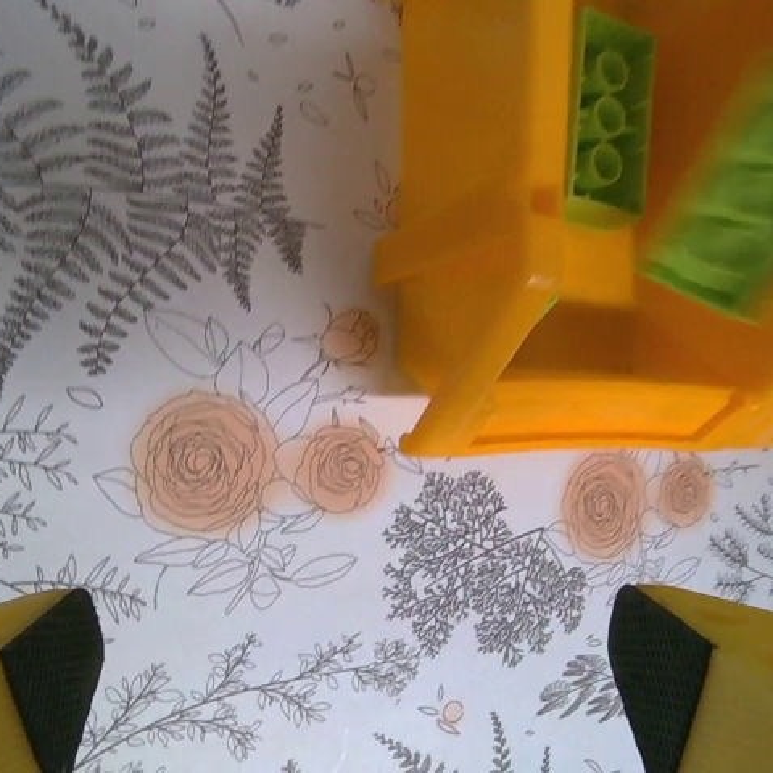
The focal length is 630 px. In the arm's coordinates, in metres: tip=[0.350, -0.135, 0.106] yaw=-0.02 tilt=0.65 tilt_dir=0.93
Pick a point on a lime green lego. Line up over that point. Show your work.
Lime green lego: at (614, 60)
Going straight down, the gripper lands at: (222, 528)
Offset right in the picture ≈ 0.123 m
Offset up in the picture ≈ 0.147 m
Picture right, in the arm's axes = (cos(yaw), sin(yaw)) = (cos(-0.02), sin(-0.02)) = (1.000, -0.020)
Picture up, in the arm's axes = (-sin(yaw), cos(yaw)) = (0.020, 1.000)
Move = offset right × picture right + offset up × picture up = 0.123 × (1.000, -0.020) + 0.147 × (0.020, 1.000) = (0.126, 0.145) m
Goal = tip + move = (0.350, -0.135) + (0.126, 0.145) = (0.476, 0.010) m
Length of the move = √(0.126² + 0.145²) = 0.192 m
Lined up before the move (within 0.02 m)? 0.192 ≥ 0.02, so no
